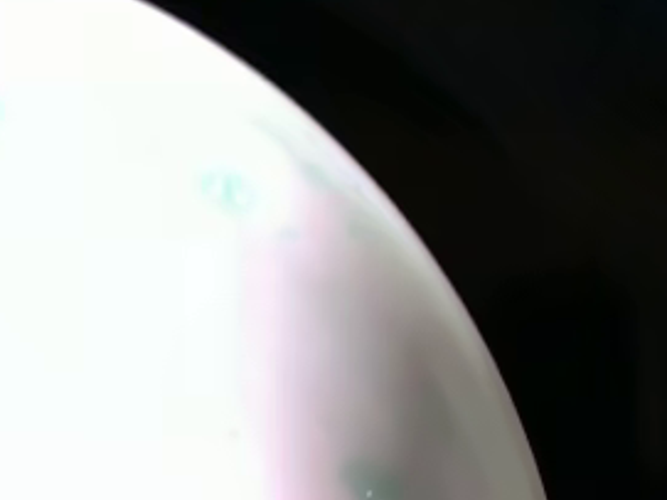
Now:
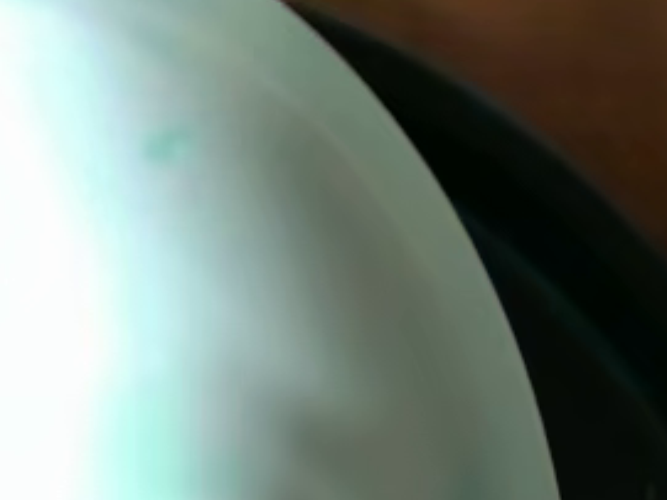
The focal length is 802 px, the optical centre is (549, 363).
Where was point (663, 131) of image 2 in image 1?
out of view
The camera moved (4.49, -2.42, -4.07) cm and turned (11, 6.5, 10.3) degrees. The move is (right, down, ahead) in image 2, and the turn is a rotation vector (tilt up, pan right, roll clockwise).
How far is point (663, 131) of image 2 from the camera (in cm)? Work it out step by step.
In image 1: out of view, so can't triangulate
Depth: about 19.3 cm
